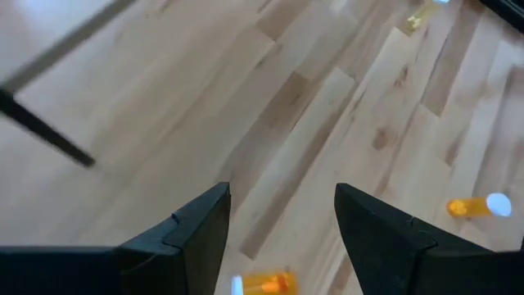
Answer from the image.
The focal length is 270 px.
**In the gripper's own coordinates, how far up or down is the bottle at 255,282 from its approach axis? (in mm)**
The up/down offset of the bottle at 255,282 from the tool axis, in the end effector's frame, is 171 mm down.

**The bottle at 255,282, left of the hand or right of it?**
For the bottle at 255,282, it's left.

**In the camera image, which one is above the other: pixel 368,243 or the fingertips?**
The fingertips appear above pixel 368,243 in the camera image.

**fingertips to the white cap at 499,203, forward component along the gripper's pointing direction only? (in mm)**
Approx. 170 mm.

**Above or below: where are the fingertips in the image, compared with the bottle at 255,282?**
The fingertips appear above the bottle at 255,282 in the image.

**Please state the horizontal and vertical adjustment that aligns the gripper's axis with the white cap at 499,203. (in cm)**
The gripper should go 26.4 cm right and 10.8 cm down.

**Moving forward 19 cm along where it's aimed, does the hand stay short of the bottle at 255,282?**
No

